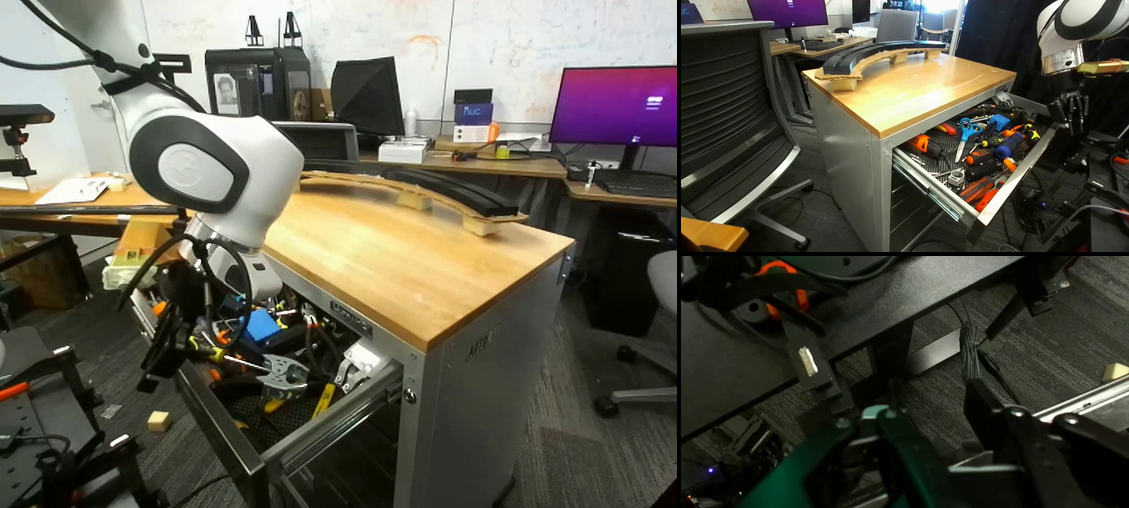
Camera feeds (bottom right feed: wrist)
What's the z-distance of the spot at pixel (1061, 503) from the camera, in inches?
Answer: approx. 2.9 inches
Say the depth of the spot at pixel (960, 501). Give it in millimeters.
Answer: approx. 71 millimeters
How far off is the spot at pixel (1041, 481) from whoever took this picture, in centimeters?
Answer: approx. 8.0 centimeters
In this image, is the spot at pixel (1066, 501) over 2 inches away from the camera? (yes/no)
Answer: yes
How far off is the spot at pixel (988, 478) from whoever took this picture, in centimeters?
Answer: approx. 8.8 centimeters
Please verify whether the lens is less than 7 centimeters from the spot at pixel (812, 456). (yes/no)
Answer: no
